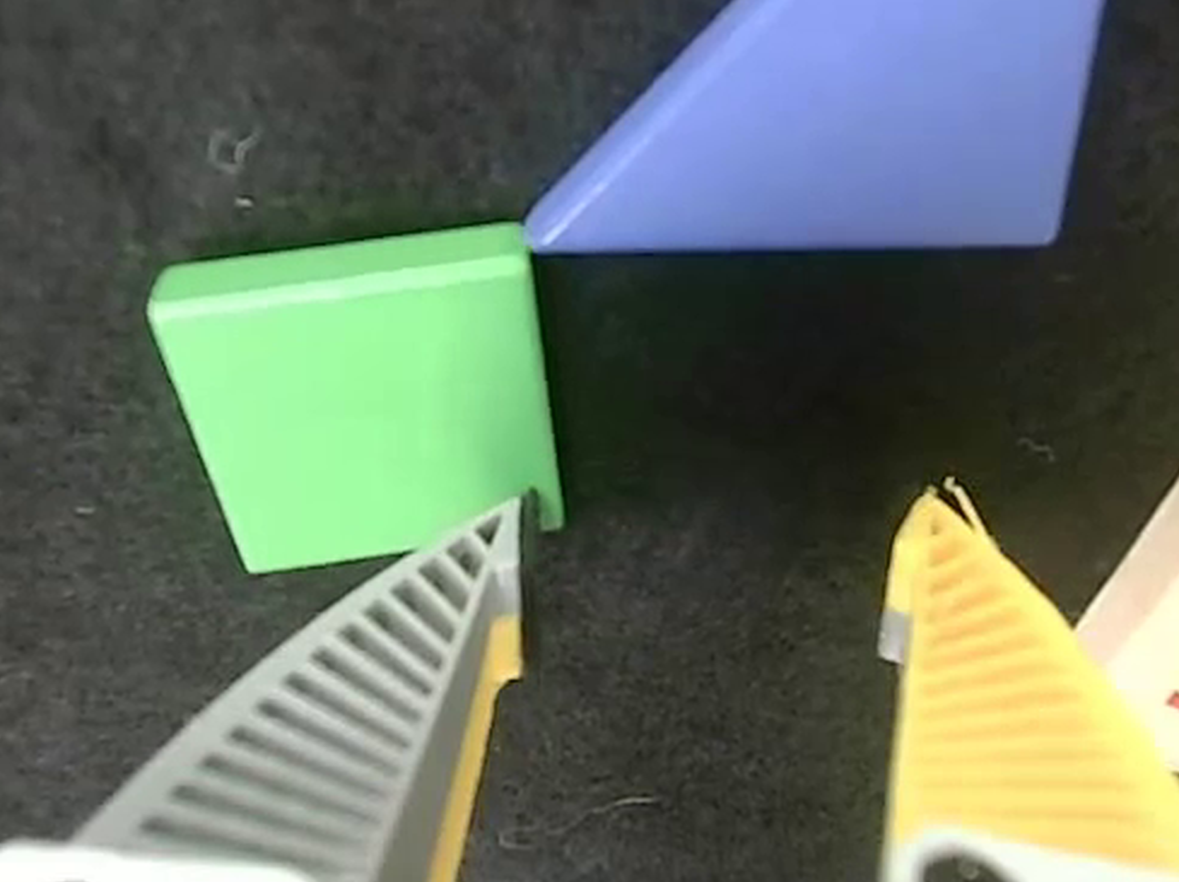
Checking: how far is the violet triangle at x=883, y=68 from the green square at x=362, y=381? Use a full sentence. The actual distance between the violet triangle and the green square is close to 5.6 centimetres.
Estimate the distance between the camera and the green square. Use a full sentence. From the viewpoint of this photo, the green square is 10.8 centimetres away.
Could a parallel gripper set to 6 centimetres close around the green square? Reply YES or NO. YES.
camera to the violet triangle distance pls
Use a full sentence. Seen from the camera, the violet triangle lies at a depth of 9.1 centimetres.
